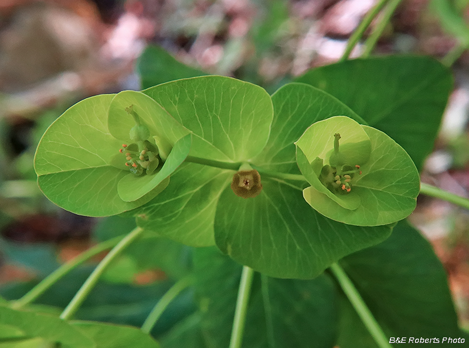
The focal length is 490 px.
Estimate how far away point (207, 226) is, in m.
0.048
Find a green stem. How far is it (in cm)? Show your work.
Location: (62, 272)
Edges: (12, 306), (119, 236)
Apparent size = √((119 - 12)² + (306 - 236)²) = 128 px
Real size ≈ 1.6 cm
Depth = focal length × real size / apparent size = 490 × 1.6 / 128 = 6.1 cm
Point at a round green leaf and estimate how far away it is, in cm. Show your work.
Location: (285, 232)
Edges: (214, 219), (387, 237)
Apparent size = √((387 - 214)² + (237 - 219)²) = 174 px
Real size ≈ 1.6 cm
Depth = focal length × real size / apparent size = 490 × 1.6 / 174 = 4.5 cm
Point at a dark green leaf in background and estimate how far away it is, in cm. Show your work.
Location: (391, 95)
Edges: (315, 68), (441, 114)
Apparent size = √((441 - 315)² + (114 - 68)²) = 134 px
Real size ≈ 1.5 cm
Depth = focal length × real size / apparent size = 490 × 1.5 / 134 = 5.5 cm
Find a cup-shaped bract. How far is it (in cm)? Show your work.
Location: (106, 154)
Edges: (38, 180), (183, 127)
Apparent size = √((183 - 38)² + (180 - 127)²) = 154 px
Real size ≈ 1.3 cm
Depth = focal length × real size / apparent size = 490 × 1.3 / 154 = 4.1 cm
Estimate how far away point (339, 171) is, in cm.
4.1
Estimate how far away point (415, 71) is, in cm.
5.6
